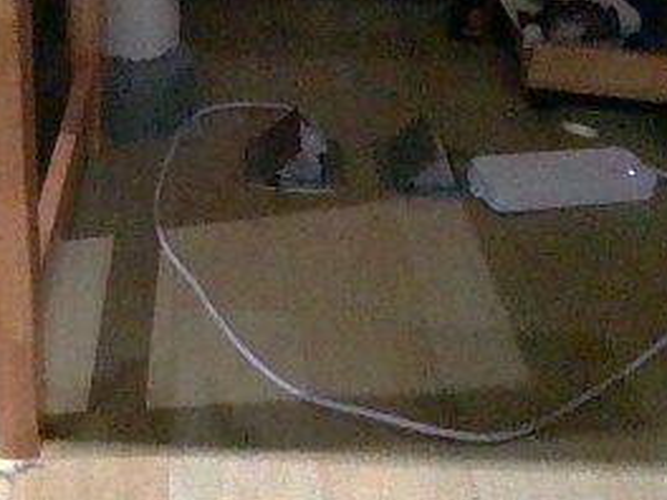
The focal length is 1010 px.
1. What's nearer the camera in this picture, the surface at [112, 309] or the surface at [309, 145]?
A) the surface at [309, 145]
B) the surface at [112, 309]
B) the surface at [112, 309]
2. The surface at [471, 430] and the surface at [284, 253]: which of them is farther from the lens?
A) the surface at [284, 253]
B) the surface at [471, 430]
A) the surface at [284, 253]
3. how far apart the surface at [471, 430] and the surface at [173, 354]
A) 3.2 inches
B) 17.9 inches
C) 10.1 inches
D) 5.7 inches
C) 10.1 inches
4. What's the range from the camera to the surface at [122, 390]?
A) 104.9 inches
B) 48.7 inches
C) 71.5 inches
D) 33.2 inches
D) 33.2 inches
